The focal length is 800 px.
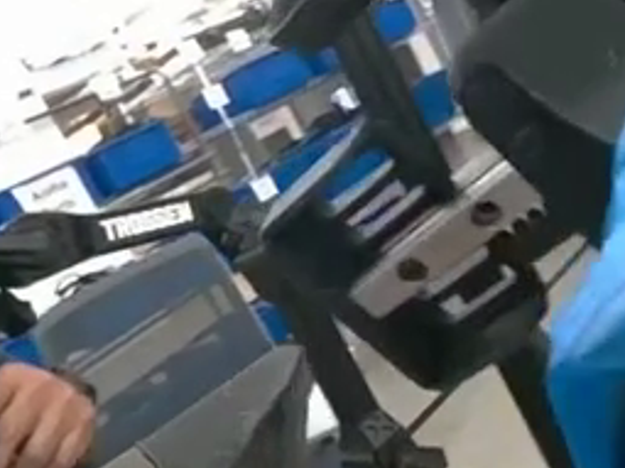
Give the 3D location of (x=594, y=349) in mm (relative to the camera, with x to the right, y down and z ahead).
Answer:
(32, 13, 86)

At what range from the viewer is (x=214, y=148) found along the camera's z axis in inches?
147.77

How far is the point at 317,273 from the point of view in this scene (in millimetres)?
167

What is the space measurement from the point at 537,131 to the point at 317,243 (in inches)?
2.22

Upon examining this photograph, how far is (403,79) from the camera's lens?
2.056ft

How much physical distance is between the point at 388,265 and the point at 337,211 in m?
0.016

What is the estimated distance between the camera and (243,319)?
1.849m

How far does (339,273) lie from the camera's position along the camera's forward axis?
0.168 meters

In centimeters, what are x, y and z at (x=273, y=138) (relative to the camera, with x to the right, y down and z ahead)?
(-18.0, -46.2, 386.4)

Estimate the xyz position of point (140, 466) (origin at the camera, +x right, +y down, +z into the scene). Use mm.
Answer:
(-16, 21, 74)

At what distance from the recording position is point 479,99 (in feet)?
0.434

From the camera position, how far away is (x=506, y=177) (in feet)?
0.505

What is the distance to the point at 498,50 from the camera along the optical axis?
0.410 ft

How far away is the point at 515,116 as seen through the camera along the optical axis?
130 millimetres
